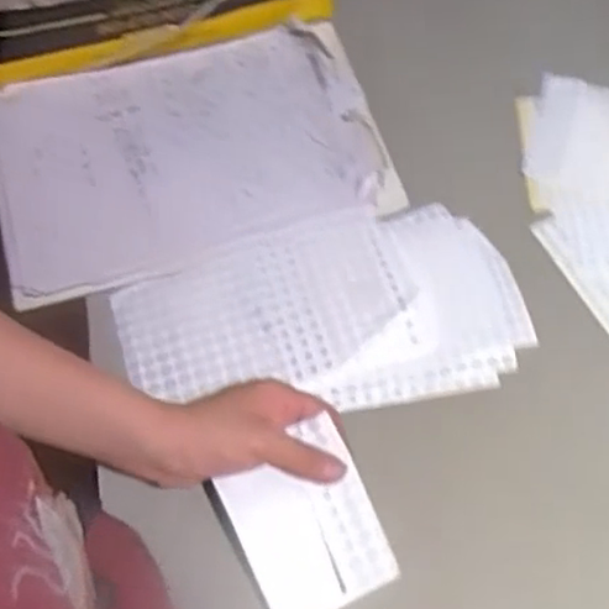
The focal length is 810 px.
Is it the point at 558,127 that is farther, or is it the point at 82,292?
the point at 558,127

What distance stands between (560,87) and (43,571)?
0.619 metres

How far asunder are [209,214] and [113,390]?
0.219 metres

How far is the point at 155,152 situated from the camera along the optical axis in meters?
0.723

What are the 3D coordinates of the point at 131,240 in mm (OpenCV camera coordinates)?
(-144, -54, 689)

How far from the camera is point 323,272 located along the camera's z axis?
2.170 ft

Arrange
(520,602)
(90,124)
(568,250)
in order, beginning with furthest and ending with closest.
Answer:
(90,124) → (568,250) → (520,602)

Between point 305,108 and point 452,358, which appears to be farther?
point 305,108

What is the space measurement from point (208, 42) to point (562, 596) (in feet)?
1.915

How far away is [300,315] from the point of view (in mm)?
645

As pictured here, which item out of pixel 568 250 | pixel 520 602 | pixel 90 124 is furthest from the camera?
pixel 90 124

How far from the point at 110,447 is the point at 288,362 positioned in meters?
0.155

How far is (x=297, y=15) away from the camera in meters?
0.788

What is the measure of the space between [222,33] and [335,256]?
0.269 m

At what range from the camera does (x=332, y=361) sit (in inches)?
24.43

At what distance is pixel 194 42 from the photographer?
794 mm

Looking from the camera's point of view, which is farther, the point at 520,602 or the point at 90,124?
the point at 90,124

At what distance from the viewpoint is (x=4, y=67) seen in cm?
75.6

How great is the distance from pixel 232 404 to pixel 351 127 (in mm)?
299

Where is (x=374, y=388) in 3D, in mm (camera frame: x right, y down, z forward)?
(54, 64, 615)

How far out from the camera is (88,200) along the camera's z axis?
709mm

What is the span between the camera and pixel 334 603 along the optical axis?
1.764 ft

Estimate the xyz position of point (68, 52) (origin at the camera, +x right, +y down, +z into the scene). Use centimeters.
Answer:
(-21.4, -22.9, 75.3)
